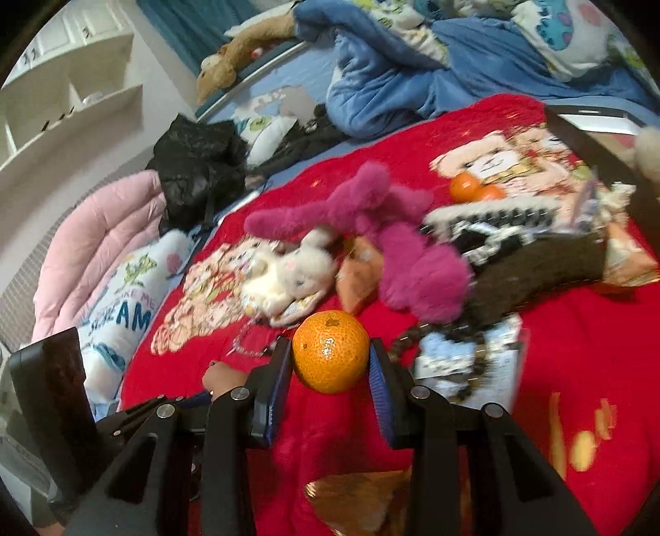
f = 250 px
[request] Which one's further back, the orange at pixel 331,343 or the magenta plush?
[reply] magenta plush
[request] Tell me how far it is between the magenta plush at pixel 427,278 and the orange at pixel 331,343. (in inches) Roughly is fine. Just the number.
[reply] 3
[request] What's the distance from my viewpoint to the blanket at pixel 388,86 (inches)? Roughly is fine. Just the number.
[reply] 21
[request] check: width of the orange at pixel 331,343 < 3 inches? (yes/no)
[reply] yes
